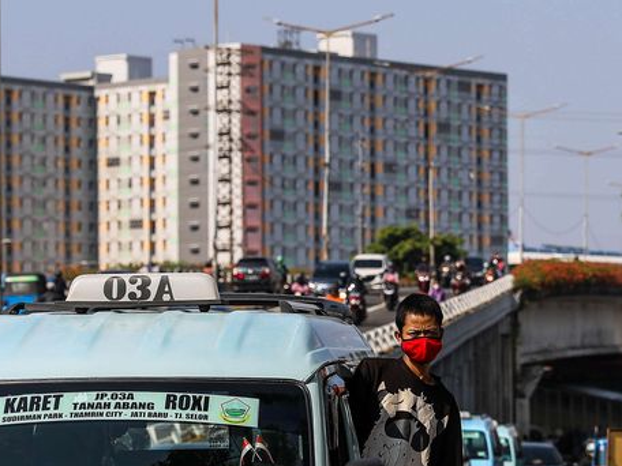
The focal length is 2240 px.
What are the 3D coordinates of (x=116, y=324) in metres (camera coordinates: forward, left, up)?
(9.07, 0.79, -0.37)

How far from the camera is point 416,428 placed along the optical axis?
9481 millimetres

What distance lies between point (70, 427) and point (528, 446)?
51445mm

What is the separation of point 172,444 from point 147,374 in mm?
313

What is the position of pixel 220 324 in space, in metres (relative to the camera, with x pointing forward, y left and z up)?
(9.07, 0.37, -0.37)

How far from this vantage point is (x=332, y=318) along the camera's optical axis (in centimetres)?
1020

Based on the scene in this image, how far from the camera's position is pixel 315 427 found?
8505mm

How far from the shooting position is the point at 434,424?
951cm

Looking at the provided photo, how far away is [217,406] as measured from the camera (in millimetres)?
8491

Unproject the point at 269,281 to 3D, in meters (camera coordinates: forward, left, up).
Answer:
(65.38, 1.22, -1.41)

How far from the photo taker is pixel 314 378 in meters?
8.67

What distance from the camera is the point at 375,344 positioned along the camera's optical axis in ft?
201

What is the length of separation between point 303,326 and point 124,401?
100cm

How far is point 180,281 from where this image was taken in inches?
444

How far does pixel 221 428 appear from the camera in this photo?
8.45 metres
